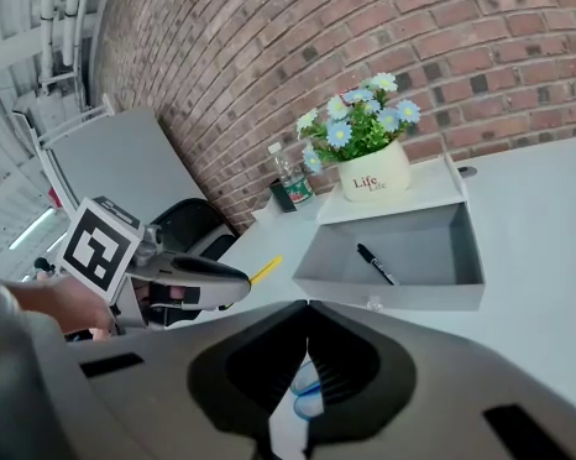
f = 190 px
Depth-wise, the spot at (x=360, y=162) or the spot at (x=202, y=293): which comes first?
the spot at (x=202, y=293)

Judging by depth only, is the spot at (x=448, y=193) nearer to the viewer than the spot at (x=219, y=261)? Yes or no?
yes

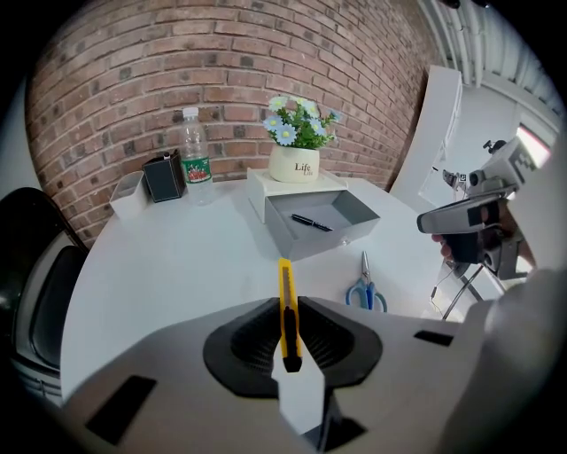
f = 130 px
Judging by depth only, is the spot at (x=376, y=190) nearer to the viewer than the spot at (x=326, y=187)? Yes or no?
no

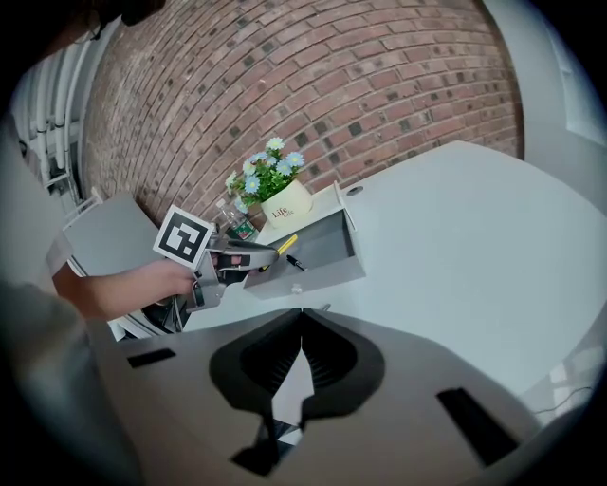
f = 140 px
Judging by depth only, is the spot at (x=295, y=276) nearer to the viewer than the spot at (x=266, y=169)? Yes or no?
yes

